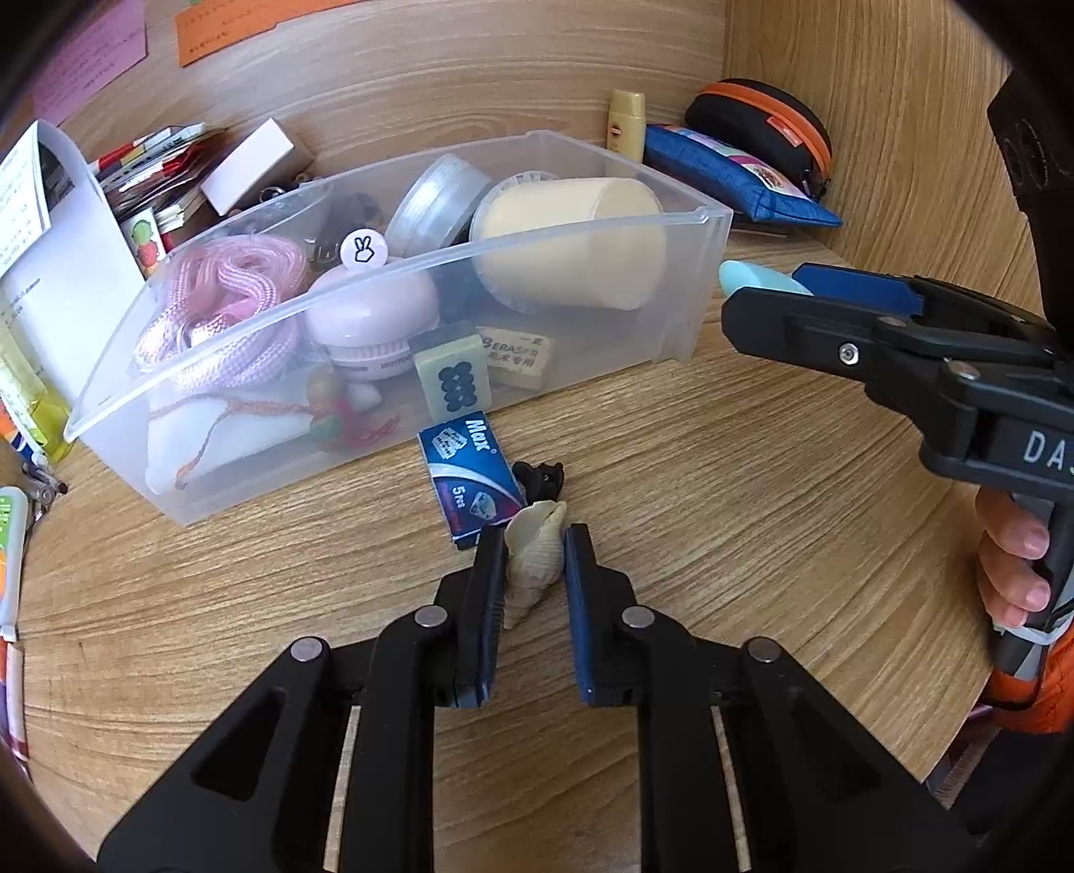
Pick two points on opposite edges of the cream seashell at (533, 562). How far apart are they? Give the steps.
Physical size: about 3.3 cm
Edges: (531, 610), (537, 502)
Size in the image = sqrt((537 - 531)^2 + (610 - 502)^2) = 108 px
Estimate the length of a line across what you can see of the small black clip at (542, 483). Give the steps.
Physical size: about 1.5 cm
Edges: (519, 483), (563, 483)
Size in the image = 563 - 519 = 44 px
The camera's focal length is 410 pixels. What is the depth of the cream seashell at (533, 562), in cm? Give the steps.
Distance = focal length * physical size / size in the image = 410 * 3.3 / 108 = 12.5 cm
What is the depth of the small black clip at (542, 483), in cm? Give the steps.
Distance = focal length * physical size / size in the image = 410 * 1.5 / 44 = 14.0 cm
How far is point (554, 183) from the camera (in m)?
0.147
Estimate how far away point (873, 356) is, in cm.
6.7
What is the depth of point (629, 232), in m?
0.118
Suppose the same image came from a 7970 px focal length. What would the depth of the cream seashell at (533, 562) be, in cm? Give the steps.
Distance = focal length * physical size / size in the image = 7970 * 3.3 / 108 = 243.5 cm
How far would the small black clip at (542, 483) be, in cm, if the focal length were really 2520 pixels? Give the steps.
Distance = focal length * physical size / size in the image = 2520 * 1.5 / 44 = 85.9 cm
